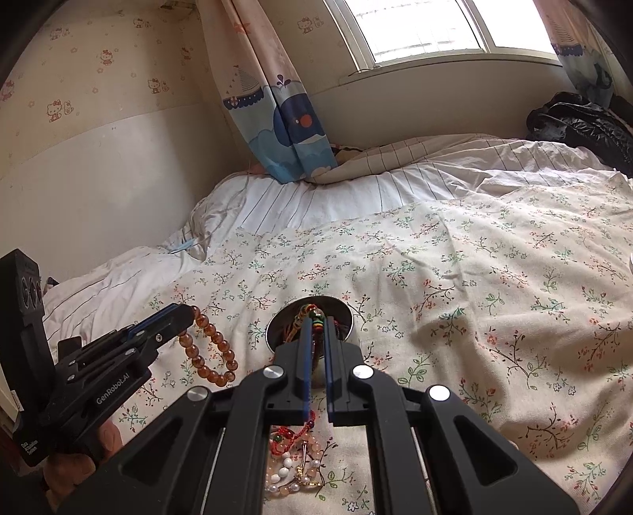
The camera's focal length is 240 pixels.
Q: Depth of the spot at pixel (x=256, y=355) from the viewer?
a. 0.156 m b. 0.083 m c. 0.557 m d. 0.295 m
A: d
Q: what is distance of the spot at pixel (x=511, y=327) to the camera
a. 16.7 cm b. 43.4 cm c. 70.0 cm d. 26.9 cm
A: a
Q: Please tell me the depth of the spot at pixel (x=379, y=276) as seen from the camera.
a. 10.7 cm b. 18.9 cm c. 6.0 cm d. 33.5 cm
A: d
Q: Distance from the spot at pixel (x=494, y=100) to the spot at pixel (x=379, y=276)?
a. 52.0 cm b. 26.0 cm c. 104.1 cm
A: c
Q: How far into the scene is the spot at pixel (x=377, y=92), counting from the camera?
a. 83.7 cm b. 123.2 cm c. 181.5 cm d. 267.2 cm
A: a
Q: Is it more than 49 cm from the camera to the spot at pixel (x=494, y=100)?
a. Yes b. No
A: a
